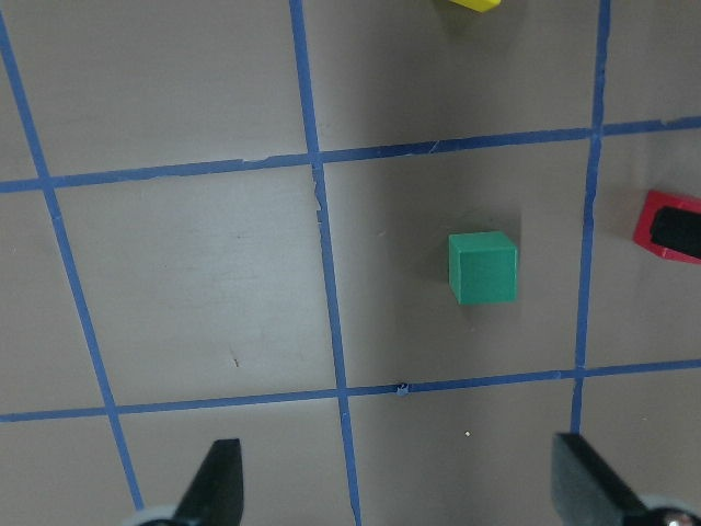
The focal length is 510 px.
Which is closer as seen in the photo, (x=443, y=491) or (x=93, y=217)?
(x=93, y=217)

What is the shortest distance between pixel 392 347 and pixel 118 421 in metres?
0.298

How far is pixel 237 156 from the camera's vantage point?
441mm

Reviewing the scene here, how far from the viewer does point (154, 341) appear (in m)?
0.502

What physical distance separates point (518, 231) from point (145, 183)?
0.338 meters

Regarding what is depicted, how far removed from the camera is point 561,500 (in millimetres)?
138

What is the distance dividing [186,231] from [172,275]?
4.7 cm

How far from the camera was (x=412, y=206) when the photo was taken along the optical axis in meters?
0.456

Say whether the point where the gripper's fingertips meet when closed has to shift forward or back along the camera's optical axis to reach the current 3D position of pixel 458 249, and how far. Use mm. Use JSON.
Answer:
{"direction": "forward", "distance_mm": 266}

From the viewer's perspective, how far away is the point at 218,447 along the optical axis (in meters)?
0.140

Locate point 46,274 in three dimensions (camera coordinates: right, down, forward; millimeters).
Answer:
(-289, 9, 478)

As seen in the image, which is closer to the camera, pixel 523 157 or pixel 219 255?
pixel 523 157

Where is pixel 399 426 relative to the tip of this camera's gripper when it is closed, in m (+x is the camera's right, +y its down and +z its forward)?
(0.036, 0.113, 0.375)

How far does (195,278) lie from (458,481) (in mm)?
357

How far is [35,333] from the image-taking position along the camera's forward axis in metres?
0.499

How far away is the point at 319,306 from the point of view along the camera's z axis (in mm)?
489

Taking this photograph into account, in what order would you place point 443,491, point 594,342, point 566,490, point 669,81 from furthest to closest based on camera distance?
1. point 443,491
2. point 594,342
3. point 669,81
4. point 566,490

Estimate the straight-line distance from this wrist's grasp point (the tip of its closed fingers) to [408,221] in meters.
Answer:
0.318

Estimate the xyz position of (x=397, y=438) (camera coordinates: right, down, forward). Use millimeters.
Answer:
(46, 185, 540)

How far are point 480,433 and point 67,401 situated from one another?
0.432m

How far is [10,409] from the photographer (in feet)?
1.733

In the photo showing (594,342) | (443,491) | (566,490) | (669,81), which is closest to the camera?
(566,490)

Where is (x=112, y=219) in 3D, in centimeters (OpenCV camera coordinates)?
(-21.9, -4.1, 46.0)

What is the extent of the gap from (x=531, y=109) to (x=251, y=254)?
277mm

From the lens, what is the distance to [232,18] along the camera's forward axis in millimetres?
405

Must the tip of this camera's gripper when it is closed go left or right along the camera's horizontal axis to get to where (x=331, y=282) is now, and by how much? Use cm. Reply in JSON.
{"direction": "left", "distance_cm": 3.3}
